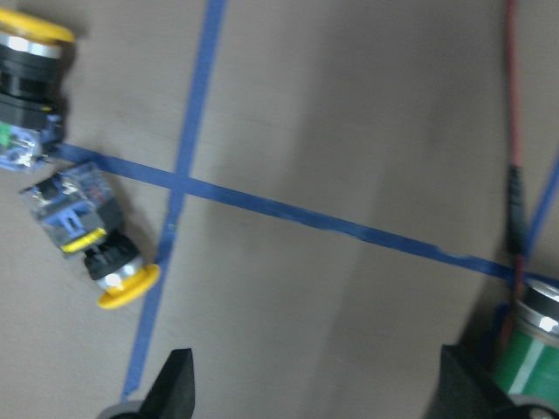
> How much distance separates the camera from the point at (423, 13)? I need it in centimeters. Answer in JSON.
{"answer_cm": 25.7}
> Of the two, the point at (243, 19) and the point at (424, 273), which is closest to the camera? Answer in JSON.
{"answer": "point at (243, 19)"}
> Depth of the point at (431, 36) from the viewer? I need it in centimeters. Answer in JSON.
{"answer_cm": 26.0}
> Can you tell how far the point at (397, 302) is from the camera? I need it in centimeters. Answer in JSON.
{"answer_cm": 30.3}
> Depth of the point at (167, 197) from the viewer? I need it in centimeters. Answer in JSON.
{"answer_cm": 26.8}
